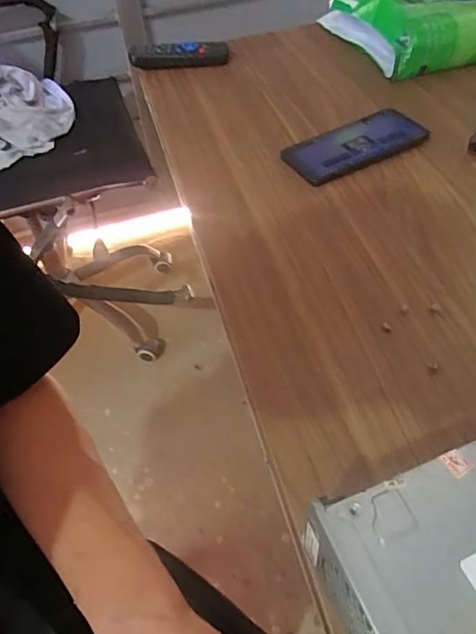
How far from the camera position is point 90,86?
1.101 meters

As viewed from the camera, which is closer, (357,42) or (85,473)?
(85,473)

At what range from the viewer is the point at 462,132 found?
0.562 m

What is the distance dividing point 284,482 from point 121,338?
98.7 cm

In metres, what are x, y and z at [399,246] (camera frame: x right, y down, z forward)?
(0.147, -0.065, 0.454)

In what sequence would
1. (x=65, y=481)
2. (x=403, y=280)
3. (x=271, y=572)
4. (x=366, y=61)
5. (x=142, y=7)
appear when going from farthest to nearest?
(x=142, y=7)
(x=271, y=572)
(x=366, y=61)
(x=403, y=280)
(x=65, y=481)

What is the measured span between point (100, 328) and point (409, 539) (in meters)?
1.117

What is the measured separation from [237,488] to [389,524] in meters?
0.867

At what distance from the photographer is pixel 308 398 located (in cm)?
36.3

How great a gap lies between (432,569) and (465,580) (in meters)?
0.013

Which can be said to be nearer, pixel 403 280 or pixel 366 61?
pixel 403 280

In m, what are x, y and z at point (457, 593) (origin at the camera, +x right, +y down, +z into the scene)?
(0.092, 0.116, 0.208)

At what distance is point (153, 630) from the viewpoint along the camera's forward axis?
10.64 inches

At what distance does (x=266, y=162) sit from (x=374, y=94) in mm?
190

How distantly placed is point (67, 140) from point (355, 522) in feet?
3.337

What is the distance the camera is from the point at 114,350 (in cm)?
126.1

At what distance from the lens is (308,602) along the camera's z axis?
90.2cm

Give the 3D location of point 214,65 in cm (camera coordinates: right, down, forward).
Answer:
(-3.3, -35.8, 70.6)

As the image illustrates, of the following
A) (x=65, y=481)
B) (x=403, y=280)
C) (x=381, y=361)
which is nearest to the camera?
(x=65, y=481)

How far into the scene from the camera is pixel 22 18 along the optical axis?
104.2 centimetres

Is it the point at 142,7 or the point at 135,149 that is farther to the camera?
the point at 142,7

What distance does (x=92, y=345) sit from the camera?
4.120 feet

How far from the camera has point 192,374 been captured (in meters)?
1.248
